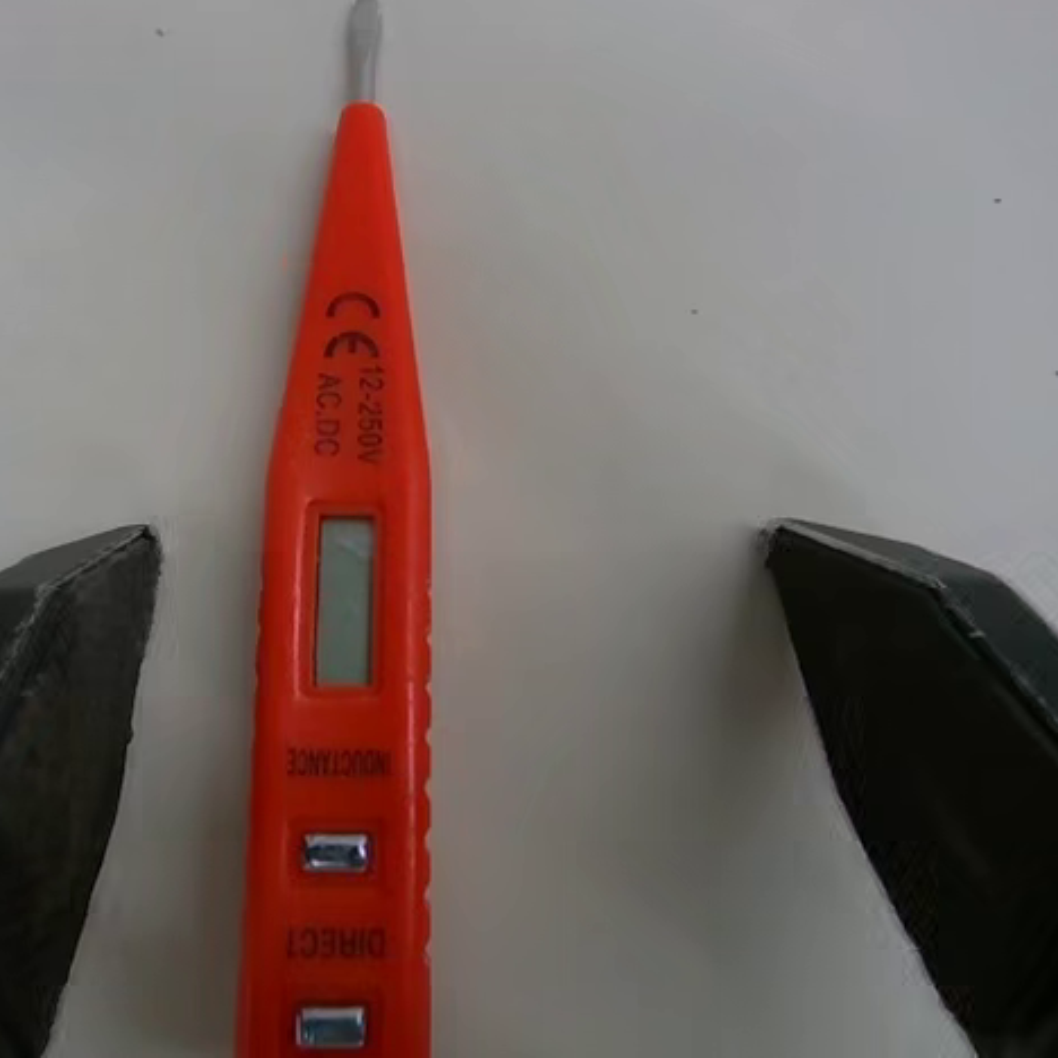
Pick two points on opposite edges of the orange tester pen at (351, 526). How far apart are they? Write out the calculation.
Actual size ≈ 1.6 cm
Edges: (265, 526), (428, 526)
Apparent size = 428 - 265 = 163 px
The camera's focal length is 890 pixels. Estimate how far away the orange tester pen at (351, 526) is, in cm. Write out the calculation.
Distance from the camera = focal length × actual size / apparent size = 890 × 1.6 / 163 = 8.7 cm
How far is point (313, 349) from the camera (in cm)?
9.4
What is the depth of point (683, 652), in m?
0.096
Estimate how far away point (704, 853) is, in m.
0.090
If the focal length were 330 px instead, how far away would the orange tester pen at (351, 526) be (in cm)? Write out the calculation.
Distance from the camera = focal length × actual size / apparent size = 330 × 1.6 / 163 = 3.2 cm
